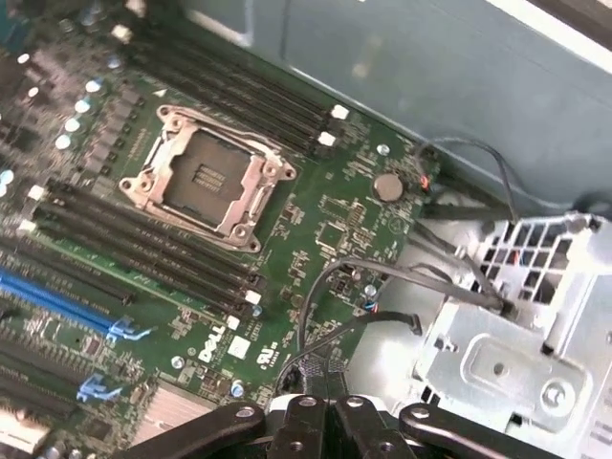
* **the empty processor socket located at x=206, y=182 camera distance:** 0.255 m.
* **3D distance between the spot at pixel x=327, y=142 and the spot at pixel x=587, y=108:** 0.138 m.
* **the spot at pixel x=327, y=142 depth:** 0.248 m.
